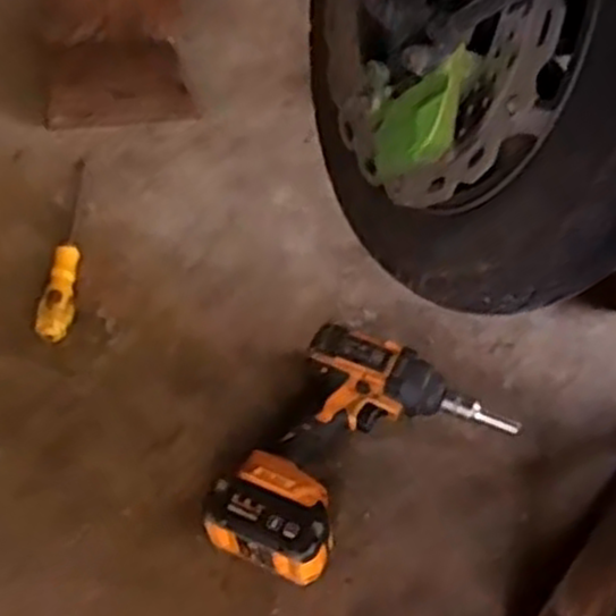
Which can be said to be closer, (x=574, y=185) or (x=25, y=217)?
(x=574, y=185)

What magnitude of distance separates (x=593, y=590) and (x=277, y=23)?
963 mm

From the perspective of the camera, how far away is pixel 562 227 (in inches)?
18.63

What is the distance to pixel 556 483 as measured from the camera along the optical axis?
31.59 inches

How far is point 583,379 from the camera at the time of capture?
2.748 feet

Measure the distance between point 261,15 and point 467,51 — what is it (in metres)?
0.793

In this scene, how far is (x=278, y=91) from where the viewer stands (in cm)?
115.5

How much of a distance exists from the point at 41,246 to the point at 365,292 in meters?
0.370

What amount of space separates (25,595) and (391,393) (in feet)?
1.256

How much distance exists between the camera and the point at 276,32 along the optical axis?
1.229 metres

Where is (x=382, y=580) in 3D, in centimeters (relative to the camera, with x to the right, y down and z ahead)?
(6.7, 24.4, 73.8)

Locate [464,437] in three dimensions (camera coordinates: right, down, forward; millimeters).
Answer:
(155, 127, 820)

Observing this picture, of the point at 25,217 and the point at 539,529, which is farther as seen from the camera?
the point at 25,217

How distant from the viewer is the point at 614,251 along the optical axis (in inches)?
19.13

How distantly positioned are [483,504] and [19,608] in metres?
0.434

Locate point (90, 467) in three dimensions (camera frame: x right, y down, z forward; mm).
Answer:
(-215, 161, 857)

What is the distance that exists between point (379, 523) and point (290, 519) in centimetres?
10.1

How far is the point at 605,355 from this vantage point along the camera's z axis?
2.822ft

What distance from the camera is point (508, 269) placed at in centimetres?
52.6

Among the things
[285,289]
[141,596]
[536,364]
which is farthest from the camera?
[285,289]

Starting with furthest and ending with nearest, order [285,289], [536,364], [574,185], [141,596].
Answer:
[285,289], [536,364], [141,596], [574,185]

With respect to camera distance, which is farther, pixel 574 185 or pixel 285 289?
pixel 285 289

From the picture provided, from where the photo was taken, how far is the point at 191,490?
823mm
